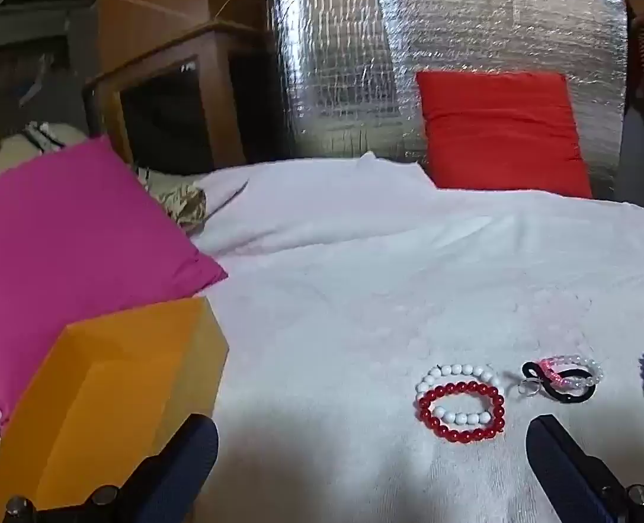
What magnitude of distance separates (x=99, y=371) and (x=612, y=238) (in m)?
0.723

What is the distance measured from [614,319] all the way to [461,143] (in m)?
0.582

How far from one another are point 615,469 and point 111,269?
1.796ft

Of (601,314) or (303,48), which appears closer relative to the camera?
(601,314)

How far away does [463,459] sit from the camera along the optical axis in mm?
202

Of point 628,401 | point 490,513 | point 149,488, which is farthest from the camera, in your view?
point 628,401

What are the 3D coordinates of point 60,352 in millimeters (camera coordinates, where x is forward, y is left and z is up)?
(318, 293, -85)

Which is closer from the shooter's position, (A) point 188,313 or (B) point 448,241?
(A) point 188,313

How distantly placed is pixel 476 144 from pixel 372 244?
43.4cm

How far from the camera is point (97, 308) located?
379 millimetres

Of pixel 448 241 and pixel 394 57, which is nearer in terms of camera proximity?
pixel 448 241

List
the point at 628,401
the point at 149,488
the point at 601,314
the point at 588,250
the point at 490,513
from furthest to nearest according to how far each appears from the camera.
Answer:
the point at 588,250 > the point at 601,314 > the point at 628,401 > the point at 490,513 > the point at 149,488

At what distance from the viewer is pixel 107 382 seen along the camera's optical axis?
32.9 cm

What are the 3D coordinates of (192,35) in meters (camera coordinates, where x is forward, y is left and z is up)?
(0.720, 0.327, 0.554)

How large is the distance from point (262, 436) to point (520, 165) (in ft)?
2.451

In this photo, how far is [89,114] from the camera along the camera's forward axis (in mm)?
3346

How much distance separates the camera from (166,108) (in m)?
0.845

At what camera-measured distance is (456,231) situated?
1.659 feet

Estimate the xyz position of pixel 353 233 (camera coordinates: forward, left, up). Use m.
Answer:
(0.549, -0.048, 0.043)

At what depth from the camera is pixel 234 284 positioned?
48.8 centimetres

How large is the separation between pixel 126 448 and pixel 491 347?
0.332 meters

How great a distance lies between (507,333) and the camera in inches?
11.73

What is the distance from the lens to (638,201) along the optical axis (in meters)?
0.823
